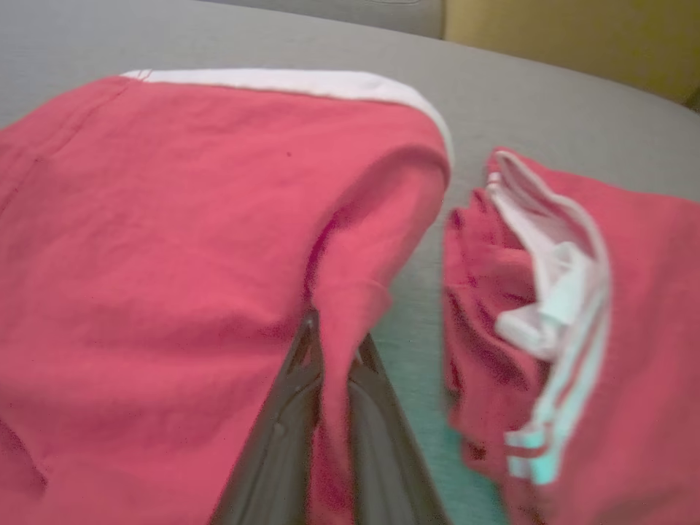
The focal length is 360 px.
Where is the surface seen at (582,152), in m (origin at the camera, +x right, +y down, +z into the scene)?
(0.171, -0.081, 0.279)

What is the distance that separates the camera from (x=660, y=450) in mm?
129

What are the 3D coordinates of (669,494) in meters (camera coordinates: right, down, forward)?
(0.116, 0.084, 0.124)

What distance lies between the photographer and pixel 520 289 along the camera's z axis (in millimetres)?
163

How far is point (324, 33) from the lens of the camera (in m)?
0.331

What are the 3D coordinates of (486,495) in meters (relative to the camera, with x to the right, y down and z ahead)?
(0.056, 0.094, 0.140)

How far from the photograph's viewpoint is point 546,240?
0.177 metres

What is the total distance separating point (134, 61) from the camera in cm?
26.1

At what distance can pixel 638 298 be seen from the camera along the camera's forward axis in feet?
0.529

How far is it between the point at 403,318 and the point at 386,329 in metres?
0.011

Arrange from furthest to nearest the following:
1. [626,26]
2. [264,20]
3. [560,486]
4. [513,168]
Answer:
[626,26] → [264,20] → [513,168] → [560,486]

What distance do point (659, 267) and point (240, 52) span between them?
1.015 feet

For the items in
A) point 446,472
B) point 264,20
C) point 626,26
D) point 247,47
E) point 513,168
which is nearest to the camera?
point 446,472

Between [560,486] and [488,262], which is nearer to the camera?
[560,486]

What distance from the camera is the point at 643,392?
141 millimetres

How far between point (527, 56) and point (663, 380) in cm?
41.6

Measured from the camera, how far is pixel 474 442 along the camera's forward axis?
0.451 feet

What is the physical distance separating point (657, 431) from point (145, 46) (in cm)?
38.7

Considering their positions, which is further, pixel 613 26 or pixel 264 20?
pixel 613 26

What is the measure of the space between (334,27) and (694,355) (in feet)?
1.166

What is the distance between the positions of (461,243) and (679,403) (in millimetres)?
110

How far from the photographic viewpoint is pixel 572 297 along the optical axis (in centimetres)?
14.5

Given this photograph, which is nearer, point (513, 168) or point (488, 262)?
point (488, 262)
